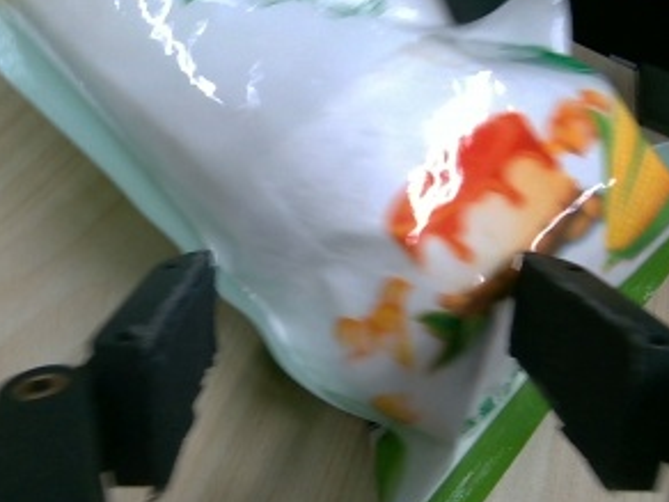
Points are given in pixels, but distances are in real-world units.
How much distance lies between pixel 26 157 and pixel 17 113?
0.71 inches

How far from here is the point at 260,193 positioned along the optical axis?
98 mm

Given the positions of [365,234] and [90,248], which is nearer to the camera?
[365,234]

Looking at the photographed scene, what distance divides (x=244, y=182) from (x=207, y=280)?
2.4 centimetres

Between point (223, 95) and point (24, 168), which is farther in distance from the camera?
point (24, 168)

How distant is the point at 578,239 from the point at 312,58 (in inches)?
2.62

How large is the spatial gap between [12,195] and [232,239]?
0.089m

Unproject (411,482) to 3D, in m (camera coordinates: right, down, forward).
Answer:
(0.015, 0.047, 0.100)

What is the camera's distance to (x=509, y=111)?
109 mm

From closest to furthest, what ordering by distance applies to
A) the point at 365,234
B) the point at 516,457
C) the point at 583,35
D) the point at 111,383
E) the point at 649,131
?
1. the point at 111,383
2. the point at 365,234
3. the point at 516,457
4. the point at 649,131
5. the point at 583,35

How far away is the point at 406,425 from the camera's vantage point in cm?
9.3

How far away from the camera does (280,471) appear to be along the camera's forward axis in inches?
4.77

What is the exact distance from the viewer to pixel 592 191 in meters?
0.115

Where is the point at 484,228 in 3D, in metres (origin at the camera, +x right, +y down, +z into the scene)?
(0.028, -0.004, 0.093)

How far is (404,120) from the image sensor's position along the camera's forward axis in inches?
3.97

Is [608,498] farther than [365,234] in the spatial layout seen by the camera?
Yes

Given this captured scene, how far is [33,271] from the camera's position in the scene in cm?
13.1

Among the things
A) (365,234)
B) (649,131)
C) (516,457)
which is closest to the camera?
(365,234)

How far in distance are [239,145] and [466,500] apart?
9.3 centimetres

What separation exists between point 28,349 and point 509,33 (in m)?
0.146

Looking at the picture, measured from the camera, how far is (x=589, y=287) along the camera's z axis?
0.079 m

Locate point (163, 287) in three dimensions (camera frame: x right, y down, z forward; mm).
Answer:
(-26, 6, 76)

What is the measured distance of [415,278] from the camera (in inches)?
3.75
